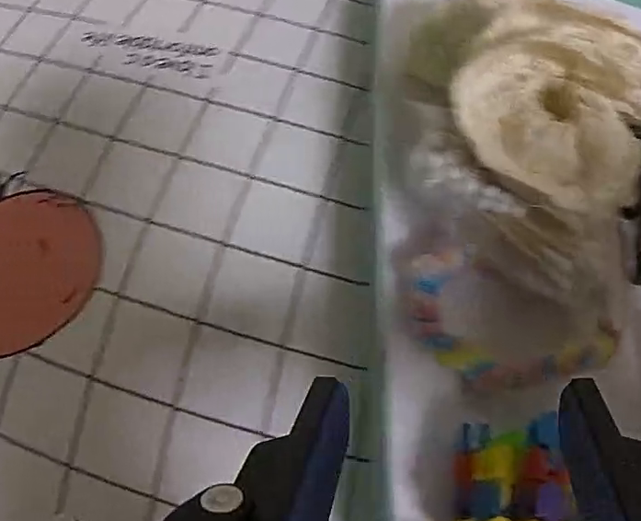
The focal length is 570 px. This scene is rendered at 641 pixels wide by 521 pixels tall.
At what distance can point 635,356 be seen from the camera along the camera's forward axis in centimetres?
19.0

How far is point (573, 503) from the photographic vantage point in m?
0.13

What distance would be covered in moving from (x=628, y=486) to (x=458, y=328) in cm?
11.4

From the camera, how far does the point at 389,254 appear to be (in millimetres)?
198

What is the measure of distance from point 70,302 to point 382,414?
11.1 cm

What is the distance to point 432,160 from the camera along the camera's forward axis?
171 millimetres

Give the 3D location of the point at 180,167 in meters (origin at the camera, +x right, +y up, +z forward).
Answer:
(-0.054, 0.034, 0.209)

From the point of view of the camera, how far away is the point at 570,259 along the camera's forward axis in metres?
0.17

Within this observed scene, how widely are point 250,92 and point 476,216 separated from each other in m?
0.11

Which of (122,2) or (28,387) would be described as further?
(122,2)

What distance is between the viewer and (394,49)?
0.807 feet

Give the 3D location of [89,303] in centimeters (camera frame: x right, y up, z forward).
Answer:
(-8.0, -1.4, 18.2)

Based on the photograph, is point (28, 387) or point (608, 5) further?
point (608, 5)

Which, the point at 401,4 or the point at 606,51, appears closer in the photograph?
the point at 606,51

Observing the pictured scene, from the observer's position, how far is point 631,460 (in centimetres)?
8.0

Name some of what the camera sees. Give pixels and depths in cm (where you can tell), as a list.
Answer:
- cream knitted cloth (545, 114): 16.5 cm
- colourful block toy (513, 487): 13.4 cm
- colourful bead bracelet (499, 353)

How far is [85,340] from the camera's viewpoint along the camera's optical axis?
176 mm

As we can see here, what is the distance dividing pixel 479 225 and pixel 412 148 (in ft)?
0.11
